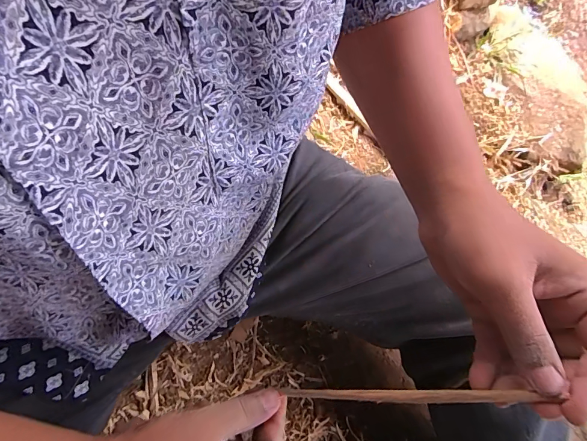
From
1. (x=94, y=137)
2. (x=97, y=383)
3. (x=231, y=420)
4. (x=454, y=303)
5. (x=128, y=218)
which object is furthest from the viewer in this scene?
(x=454, y=303)

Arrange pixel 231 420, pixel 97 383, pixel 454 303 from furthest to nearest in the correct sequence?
pixel 454 303, pixel 97 383, pixel 231 420

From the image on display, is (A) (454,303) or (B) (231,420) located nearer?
(B) (231,420)

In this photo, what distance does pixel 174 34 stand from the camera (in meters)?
0.169

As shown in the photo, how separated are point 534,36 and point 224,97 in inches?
40.74

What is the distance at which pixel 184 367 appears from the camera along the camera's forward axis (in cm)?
48.9

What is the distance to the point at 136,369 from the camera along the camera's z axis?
36.4 cm

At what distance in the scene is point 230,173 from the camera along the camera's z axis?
24.1cm

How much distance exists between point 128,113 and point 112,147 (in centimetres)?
1.9

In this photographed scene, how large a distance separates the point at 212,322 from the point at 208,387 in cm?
19.9

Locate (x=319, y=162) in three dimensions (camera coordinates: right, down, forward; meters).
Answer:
(0.030, -0.066, 0.421)

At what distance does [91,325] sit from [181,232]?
0.099 m

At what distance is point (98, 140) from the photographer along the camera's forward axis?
0.573ft

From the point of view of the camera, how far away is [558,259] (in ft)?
0.707

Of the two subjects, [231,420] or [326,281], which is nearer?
[231,420]

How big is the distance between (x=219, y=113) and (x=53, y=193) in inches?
3.71

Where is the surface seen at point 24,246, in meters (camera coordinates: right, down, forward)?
(-0.132, 0.013, 0.179)

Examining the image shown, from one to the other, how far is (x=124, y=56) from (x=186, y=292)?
0.523 ft

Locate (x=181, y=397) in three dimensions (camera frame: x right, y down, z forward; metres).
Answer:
(-0.146, 0.230, 0.479)

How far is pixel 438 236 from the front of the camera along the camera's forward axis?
0.248 metres

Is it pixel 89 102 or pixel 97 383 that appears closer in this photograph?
pixel 89 102

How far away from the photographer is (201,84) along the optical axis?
19.1 centimetres

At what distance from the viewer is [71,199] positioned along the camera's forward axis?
0.586 feet
